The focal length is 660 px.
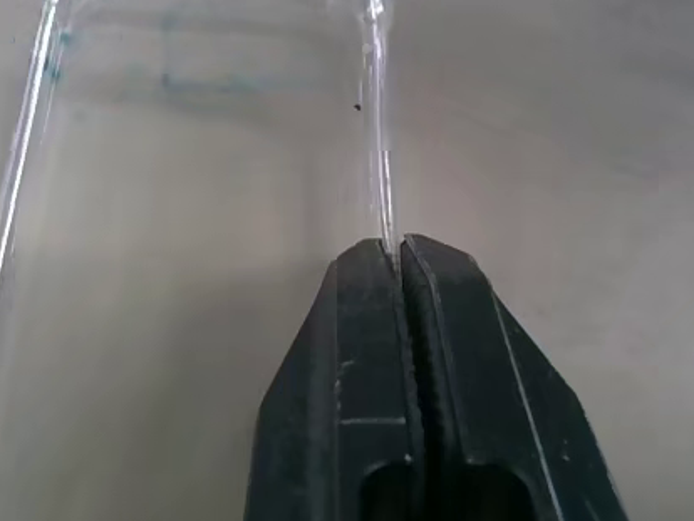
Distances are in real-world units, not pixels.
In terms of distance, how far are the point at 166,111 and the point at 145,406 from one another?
53 mm

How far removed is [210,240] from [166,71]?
0.04 meters

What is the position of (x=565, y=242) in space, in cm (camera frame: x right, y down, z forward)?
(3.8, -0.3, 11.7)

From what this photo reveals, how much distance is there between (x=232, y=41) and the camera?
4.99 inches

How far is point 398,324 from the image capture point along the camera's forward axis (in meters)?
0.07

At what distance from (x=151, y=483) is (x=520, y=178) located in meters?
0.08

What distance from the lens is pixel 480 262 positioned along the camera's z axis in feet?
0.37

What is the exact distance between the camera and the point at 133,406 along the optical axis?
9.5 centimetres

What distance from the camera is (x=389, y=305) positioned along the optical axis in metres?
0.08

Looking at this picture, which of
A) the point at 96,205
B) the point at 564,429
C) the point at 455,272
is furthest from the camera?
the point at 96,205

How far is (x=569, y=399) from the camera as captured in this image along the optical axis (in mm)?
65

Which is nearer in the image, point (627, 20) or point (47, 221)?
point (47, 221)

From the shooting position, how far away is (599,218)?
0.395 ft

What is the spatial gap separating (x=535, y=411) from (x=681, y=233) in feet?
0.25

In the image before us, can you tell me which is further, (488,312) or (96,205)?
(96,205)

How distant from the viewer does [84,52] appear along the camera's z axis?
0.12m

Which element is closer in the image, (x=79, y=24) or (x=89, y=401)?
(x=89, y=401)

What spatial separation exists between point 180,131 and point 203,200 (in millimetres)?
15

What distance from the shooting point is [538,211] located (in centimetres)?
11.9

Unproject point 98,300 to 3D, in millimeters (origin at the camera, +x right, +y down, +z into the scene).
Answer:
(-38, 6, 101)

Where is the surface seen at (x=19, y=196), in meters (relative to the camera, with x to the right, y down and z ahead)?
(-0.054, -0.011, 0.107)

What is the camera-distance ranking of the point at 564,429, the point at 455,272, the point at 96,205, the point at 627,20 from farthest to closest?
the point at 627,20 → the point at 96,205 → the point at 455,272 → the point at 564,429
